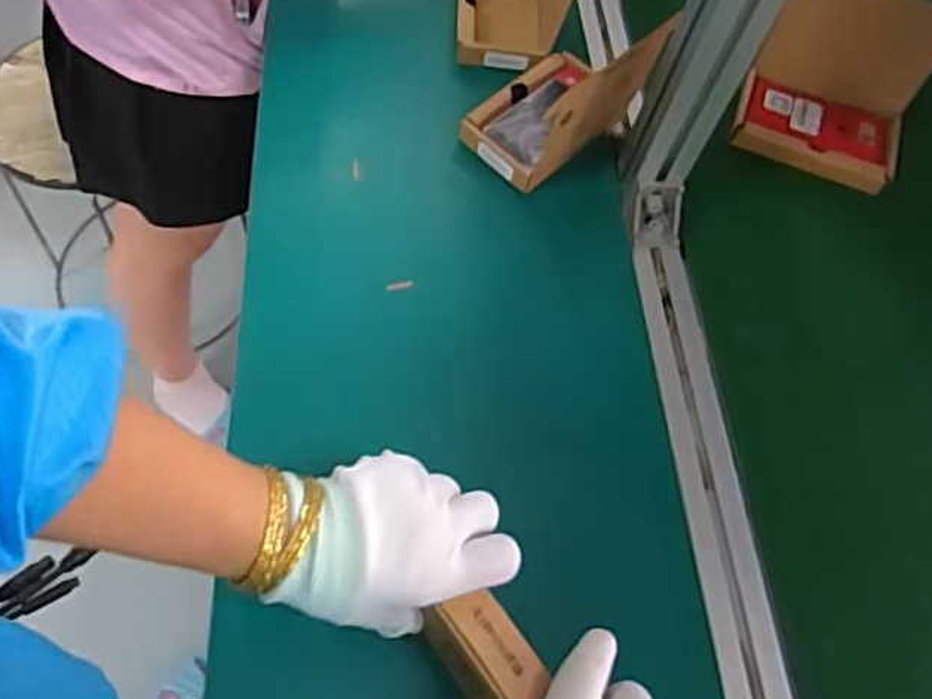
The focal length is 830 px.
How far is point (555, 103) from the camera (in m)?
0.614
